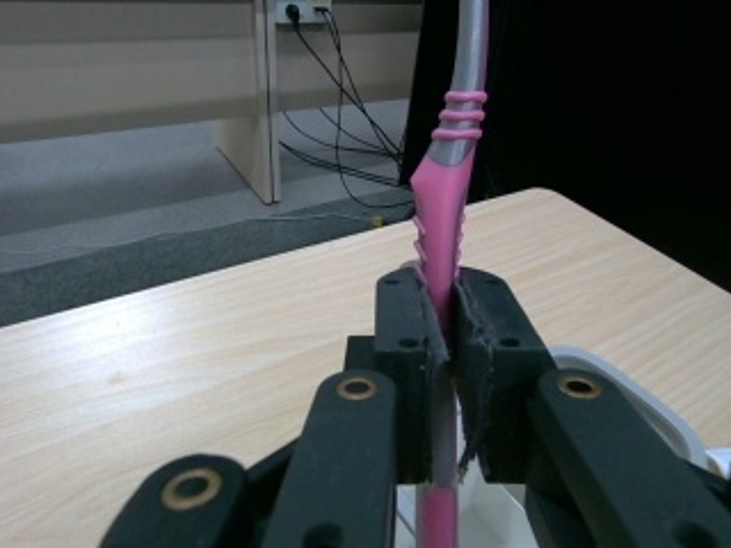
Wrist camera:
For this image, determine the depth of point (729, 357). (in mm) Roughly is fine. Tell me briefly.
The depth is 385 millimetres.

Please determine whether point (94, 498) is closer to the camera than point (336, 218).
Yes

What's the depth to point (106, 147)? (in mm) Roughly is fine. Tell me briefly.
Approximately 2090 millimetres.

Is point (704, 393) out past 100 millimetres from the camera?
Yes

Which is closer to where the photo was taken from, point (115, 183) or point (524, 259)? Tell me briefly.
Point (524, 259) is closer.

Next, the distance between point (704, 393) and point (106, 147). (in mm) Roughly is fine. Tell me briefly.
Approximately 2260 millimetres.

